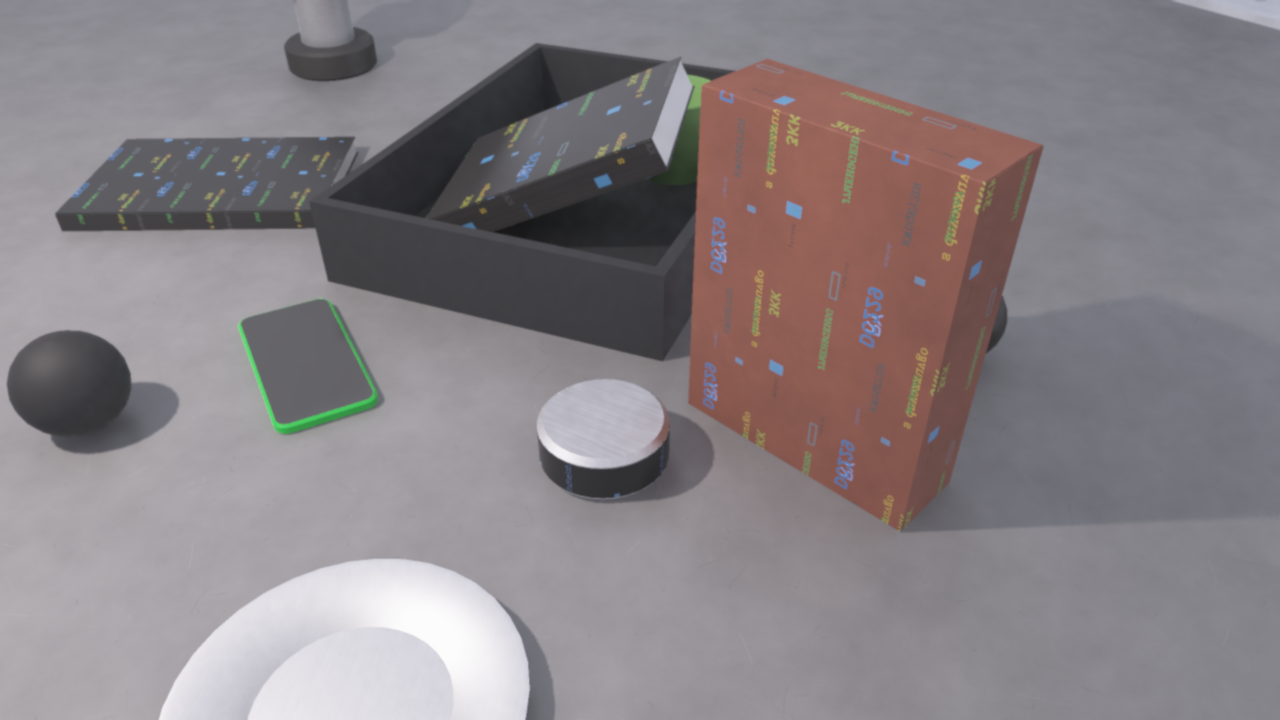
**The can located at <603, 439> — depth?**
roughly 58.2 cm

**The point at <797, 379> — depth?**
roughly 57.3 cm

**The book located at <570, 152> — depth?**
roughly 77.5 cm

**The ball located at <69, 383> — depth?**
roughly 59.4 cm

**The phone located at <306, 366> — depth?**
roughly 68.5 cm

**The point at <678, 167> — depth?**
roughly 91.1 cm

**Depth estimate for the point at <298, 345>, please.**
roughly 70.5 cm

